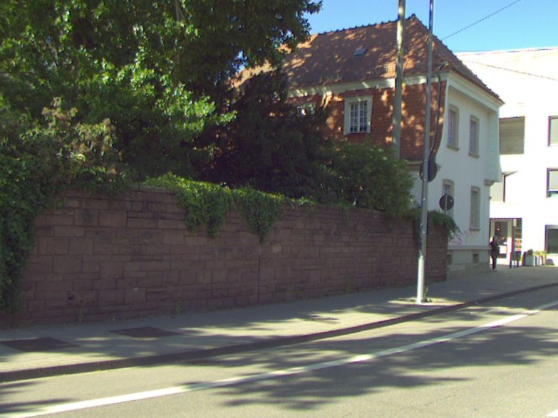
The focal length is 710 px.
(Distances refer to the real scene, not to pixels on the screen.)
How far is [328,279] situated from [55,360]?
11143mm

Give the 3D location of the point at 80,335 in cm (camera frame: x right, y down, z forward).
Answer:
(-302, 184, 1043)

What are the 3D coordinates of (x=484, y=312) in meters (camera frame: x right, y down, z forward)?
(4.75, 2.34, 16.97)

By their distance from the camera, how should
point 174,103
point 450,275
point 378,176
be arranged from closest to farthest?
point 174,103 < point 378,176 < point 450,275

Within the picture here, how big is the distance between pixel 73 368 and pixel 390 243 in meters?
15.2

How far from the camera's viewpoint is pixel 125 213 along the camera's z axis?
12.6m

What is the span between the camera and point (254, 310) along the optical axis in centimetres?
1468

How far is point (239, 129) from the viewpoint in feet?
62.2

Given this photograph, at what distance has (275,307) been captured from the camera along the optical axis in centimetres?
1504

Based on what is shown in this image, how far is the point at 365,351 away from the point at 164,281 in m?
4.49

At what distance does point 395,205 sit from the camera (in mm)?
21802

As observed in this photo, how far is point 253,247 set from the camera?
1573 centimetres

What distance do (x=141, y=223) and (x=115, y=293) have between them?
1.36m

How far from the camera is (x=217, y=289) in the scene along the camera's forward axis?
14.7 meters

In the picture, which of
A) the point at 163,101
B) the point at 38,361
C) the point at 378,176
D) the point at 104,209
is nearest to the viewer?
the point at 38,361

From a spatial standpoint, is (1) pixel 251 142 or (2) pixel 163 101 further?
(1) pixel 251 142

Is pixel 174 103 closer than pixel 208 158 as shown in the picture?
Yes

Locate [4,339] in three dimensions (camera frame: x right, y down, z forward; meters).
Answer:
(-3.95, 1.80, 9.78)

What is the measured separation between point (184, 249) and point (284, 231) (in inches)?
145

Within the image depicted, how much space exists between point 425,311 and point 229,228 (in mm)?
4939

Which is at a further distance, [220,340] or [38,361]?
[220,340]

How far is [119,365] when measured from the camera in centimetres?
906

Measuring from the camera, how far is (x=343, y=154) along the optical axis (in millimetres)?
22368
